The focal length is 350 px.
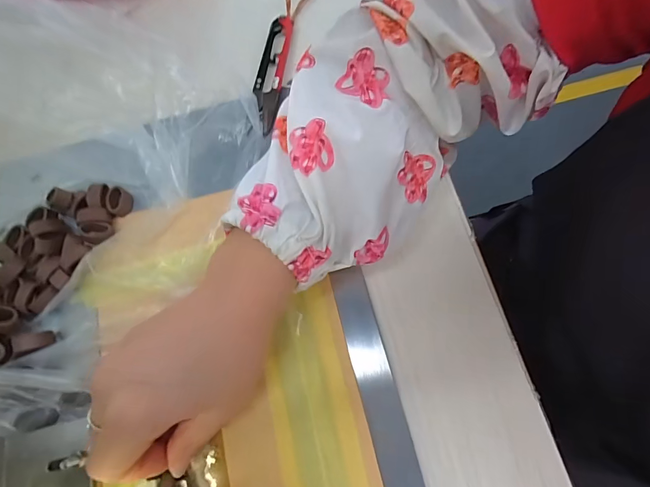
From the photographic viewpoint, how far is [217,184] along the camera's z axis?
262 millimetres

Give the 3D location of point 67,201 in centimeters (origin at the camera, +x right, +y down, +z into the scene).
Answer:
(-17.8, -2.9, 24.8)

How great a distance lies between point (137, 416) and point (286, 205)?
0.112 m

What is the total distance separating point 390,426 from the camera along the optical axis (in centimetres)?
21.2

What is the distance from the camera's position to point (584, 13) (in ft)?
0.485

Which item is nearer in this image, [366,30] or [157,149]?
[366,30]

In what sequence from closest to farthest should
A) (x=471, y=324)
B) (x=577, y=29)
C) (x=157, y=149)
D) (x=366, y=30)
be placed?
(x=577, y=29), (x=366, y=30), (x=471, y=324), (x=157, y=149)

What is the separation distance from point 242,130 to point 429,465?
0.833ft

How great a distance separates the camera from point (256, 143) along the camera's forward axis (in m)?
0.267

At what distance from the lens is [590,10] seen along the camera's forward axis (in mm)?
146

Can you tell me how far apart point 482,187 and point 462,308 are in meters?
0.299

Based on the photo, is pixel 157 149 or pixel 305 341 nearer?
pixel 305 341

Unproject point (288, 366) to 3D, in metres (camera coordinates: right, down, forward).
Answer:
(-0.022, 0.076, 0.215)

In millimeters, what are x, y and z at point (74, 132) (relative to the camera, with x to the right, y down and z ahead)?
(-179, -79, 258)

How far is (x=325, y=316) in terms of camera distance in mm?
224

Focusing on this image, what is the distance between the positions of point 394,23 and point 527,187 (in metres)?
0.346

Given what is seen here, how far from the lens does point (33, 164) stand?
27.6 cm

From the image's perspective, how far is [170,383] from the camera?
0.508ft

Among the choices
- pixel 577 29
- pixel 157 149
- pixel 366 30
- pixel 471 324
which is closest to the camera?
pixel 577 29

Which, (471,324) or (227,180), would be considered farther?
(227,180)

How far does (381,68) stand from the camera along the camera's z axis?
0.190 metres

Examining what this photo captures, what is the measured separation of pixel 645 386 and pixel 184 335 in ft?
0.755

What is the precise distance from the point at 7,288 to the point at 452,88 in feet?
0.991
